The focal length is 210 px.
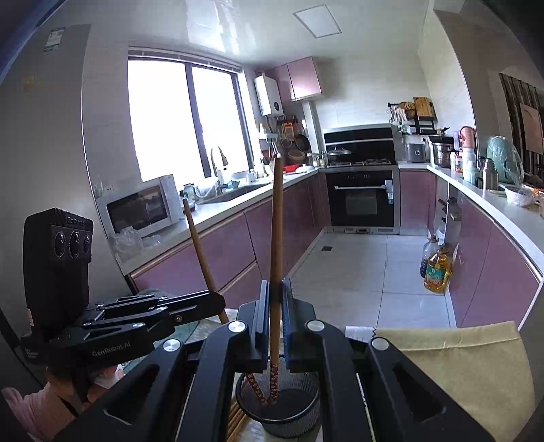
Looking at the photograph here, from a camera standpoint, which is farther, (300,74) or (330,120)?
(330,120)

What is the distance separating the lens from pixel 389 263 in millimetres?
1632

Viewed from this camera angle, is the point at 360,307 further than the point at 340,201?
No

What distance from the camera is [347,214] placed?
2.280 m

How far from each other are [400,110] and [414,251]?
1.658 m

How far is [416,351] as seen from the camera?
22.7cm

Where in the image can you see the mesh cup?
(306,416)

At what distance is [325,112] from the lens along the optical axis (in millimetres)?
2362

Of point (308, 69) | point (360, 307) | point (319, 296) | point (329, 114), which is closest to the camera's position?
point (360, 307)

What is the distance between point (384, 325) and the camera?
107.3 cm

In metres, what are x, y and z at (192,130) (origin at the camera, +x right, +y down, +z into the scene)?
(-0.714, -0.936, 1.598)

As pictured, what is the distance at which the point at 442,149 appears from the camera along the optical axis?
125.1cm

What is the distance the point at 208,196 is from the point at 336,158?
1517 mm

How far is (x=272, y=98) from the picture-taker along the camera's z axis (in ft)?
7.025

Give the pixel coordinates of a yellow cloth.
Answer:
(459, 359)

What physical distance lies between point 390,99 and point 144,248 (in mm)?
2848

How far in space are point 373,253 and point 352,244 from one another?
28.4cm

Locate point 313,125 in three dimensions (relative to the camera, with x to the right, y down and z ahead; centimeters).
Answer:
(54.1, -144.6, 244.8)

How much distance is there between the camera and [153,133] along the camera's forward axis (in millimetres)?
1256
